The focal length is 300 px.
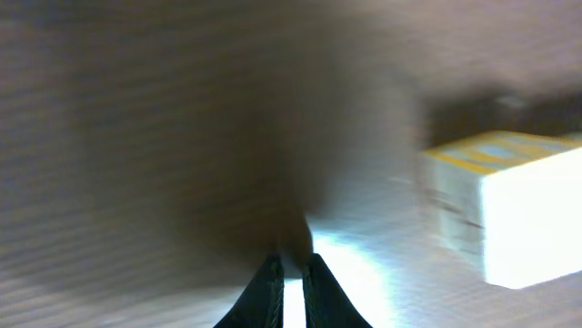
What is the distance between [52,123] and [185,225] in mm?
44

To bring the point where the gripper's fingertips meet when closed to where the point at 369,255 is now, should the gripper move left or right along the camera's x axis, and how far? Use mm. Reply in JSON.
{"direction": "right", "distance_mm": 27}

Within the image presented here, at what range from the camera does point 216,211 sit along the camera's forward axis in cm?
8.9

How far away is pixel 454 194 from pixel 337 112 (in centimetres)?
4.3

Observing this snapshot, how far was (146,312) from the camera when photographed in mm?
93

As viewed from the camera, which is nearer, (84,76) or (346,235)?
(84,76)

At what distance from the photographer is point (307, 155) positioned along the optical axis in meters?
0.090

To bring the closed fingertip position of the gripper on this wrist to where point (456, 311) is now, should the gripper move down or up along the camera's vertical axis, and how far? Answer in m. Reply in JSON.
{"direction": "down", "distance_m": 0.022}

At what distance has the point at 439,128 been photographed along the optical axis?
0.308ft

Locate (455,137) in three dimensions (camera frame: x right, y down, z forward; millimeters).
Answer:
(53, -9, 95)

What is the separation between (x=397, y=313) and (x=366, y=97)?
0.079m

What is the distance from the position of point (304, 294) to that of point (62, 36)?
100mm

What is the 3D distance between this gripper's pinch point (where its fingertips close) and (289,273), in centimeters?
0.3

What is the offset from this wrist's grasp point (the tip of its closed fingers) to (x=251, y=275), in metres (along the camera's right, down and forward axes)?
(-0.013, 0.002, 0.000)

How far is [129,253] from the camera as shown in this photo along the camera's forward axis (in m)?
0.088

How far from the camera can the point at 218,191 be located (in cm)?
8.8

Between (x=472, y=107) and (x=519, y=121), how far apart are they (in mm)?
19

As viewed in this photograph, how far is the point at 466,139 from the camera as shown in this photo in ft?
0.316

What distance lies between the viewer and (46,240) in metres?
0.084

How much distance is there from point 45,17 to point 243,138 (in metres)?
0.056

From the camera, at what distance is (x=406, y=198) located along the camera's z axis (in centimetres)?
9.7

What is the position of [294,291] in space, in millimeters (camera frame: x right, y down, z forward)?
(0, 42, 99)

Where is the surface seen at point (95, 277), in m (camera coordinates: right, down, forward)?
(-0.059, 0.034, 0.088)

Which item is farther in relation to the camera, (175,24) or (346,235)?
(346,235)
